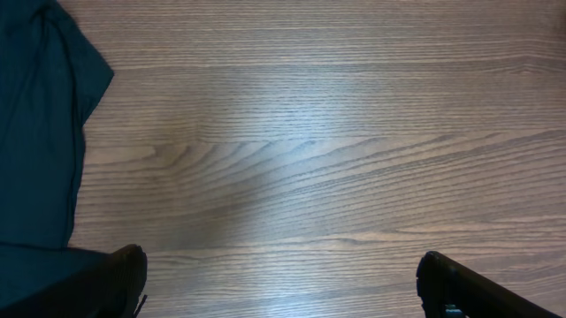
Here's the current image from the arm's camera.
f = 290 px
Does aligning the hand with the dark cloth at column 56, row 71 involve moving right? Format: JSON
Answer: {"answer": false}
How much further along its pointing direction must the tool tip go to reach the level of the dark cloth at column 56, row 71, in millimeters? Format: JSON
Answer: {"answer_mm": 226}
